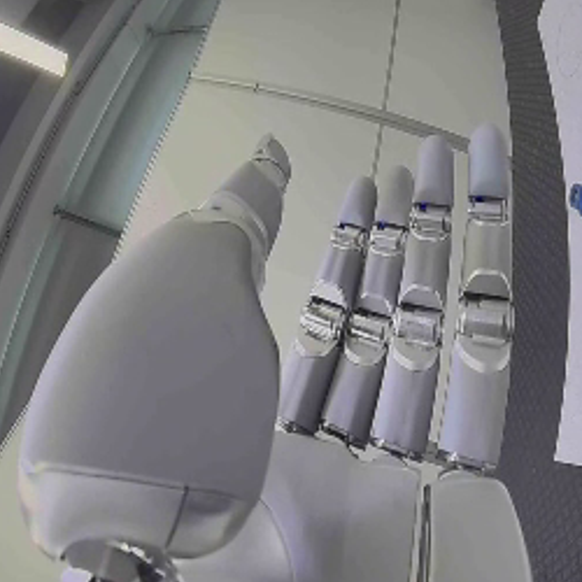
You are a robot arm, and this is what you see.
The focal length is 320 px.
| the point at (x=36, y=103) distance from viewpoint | 1186 millimeters |
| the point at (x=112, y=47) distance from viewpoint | 1515 millimeters |
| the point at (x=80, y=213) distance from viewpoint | 1503 millimeters |
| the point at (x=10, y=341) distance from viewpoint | 1321 millimeters |
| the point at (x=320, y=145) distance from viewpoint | 1096 millimeters |
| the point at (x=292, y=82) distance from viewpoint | 1145 millimeters |
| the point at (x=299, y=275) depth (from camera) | 1044 millimeters |
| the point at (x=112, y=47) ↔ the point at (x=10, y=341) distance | 1542 millimeters |
